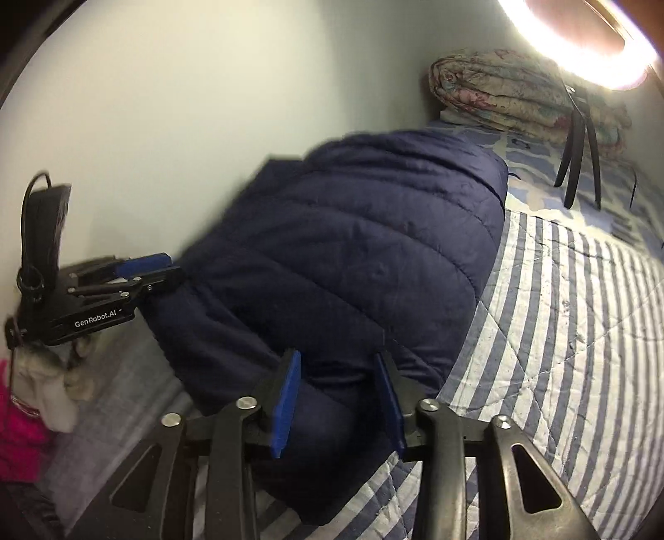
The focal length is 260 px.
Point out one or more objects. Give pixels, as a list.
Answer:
- blue-and-white striped quilt [560, 324]
- black tripod [577, 158]
- folded floral blanket [518, 91]

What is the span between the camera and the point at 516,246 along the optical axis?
195mm

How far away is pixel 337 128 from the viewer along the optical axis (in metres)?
0.50

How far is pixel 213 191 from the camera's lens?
0.36 meters

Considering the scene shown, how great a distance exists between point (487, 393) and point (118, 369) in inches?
13.25

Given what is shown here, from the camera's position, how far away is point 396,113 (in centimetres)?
63.3

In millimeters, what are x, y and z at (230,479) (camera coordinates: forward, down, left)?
(43, 44, 23)

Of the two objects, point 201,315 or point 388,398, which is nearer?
point 388,398

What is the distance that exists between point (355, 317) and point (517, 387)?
108 mm

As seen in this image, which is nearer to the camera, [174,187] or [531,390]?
[531,390]

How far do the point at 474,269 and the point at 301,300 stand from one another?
110 mm

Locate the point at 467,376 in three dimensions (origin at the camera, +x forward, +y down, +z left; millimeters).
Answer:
(131, 53, -79)

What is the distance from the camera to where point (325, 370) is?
0.402ft

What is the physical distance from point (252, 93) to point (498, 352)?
1.572ft

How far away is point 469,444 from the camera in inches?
2.29

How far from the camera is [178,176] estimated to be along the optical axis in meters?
0.30

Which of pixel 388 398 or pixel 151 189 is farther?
pixel 151 189

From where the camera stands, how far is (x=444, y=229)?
6.05 inches
